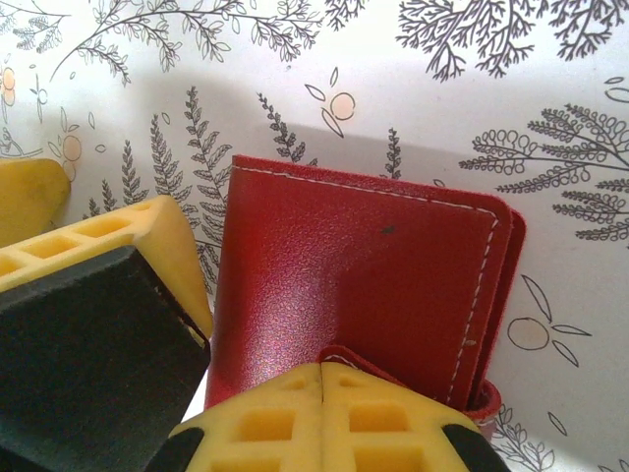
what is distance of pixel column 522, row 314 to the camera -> 0.089 meters
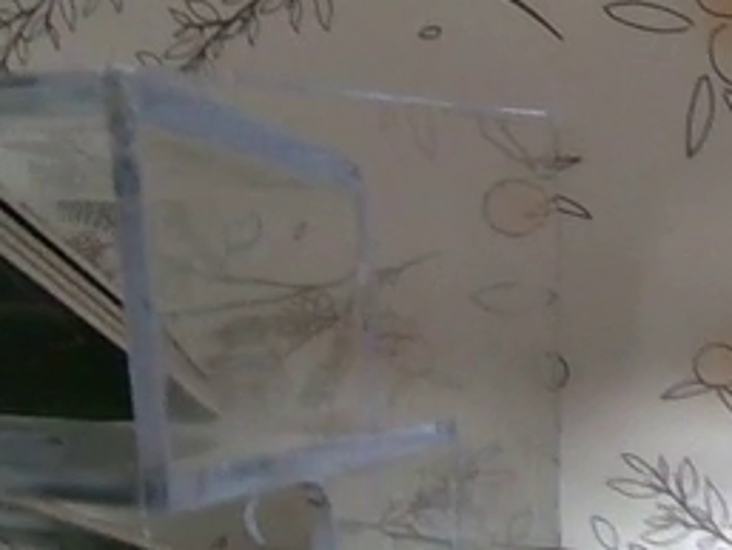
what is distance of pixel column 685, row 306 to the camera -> 0.140 meters
